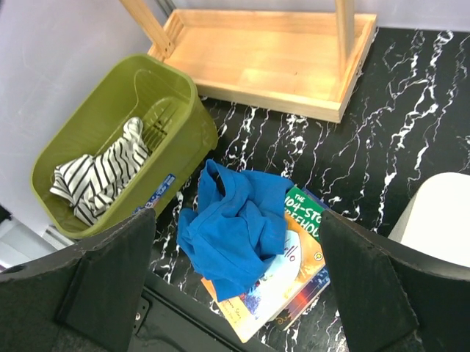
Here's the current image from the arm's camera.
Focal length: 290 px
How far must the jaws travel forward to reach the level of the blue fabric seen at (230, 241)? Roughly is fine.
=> Around 0.15 m
